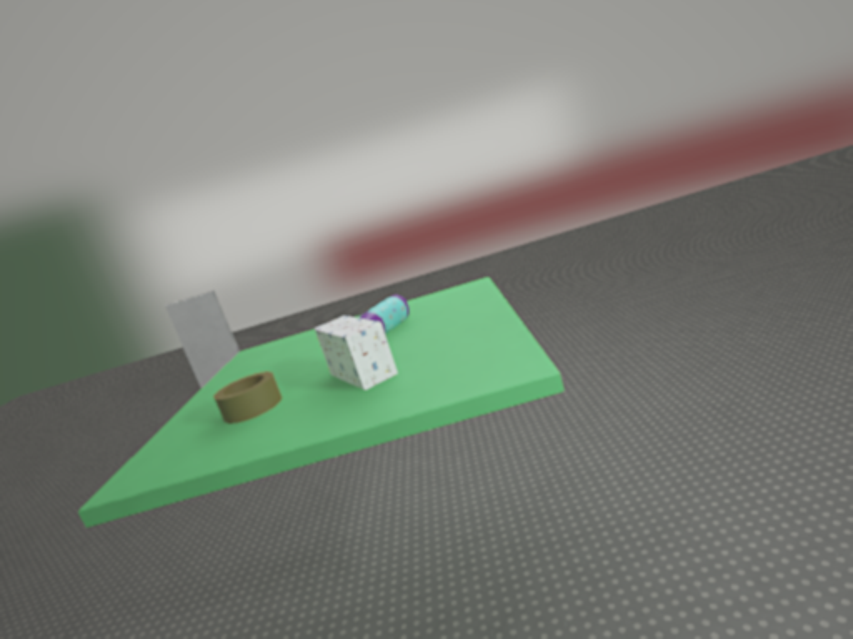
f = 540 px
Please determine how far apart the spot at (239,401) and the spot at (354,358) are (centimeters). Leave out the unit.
21.6
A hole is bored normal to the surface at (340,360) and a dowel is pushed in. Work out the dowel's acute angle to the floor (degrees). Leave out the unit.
0
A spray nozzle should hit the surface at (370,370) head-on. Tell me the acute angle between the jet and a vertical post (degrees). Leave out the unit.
90
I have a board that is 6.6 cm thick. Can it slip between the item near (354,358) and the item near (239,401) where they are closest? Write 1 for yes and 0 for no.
1
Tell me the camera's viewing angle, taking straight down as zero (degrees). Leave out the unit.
76
